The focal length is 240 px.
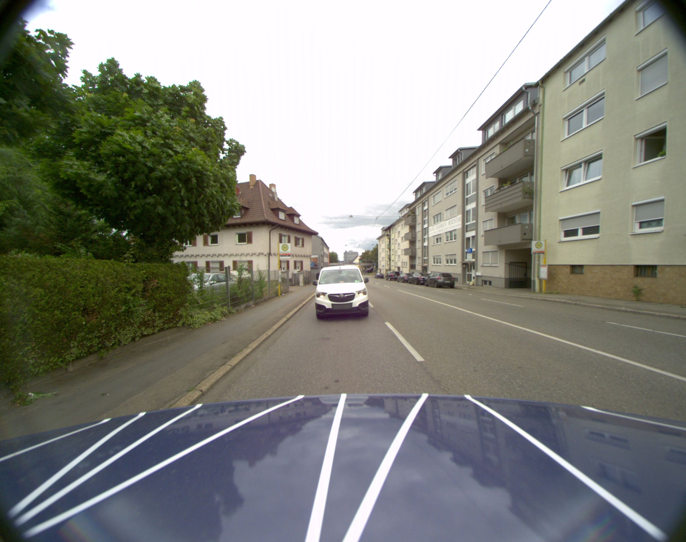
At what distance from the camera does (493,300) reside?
1330 centimetres

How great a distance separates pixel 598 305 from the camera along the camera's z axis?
10.7 m

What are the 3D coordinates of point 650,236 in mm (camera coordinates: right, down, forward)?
(12663, -1529, 9963)

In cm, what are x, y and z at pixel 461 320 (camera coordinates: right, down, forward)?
(380, 150, 778)

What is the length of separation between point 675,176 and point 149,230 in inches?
684

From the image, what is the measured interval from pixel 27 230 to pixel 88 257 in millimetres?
2301

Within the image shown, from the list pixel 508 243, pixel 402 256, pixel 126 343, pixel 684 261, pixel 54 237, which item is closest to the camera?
pixel 126 343

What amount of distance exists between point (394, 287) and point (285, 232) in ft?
43.3

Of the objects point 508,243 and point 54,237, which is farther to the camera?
point 508,243

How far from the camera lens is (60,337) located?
128 inches

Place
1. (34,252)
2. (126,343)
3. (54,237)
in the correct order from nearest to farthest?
(126,343)
(34,252)
(54,237)

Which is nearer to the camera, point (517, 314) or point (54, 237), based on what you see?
point (54, 237)

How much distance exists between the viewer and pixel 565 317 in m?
8.30

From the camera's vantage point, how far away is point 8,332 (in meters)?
2.72

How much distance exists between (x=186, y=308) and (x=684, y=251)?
55.8 feet

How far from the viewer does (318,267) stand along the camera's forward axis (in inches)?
2030

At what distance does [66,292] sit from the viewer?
333 cm

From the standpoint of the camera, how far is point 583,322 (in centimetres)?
760

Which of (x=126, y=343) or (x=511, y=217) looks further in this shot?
(x=511, y=217)

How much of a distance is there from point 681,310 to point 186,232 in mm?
16362

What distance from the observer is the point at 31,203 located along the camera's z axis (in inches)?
259

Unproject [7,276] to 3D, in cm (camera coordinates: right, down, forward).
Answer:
(-397, 4, 284)

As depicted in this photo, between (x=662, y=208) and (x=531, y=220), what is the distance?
768 centimetres
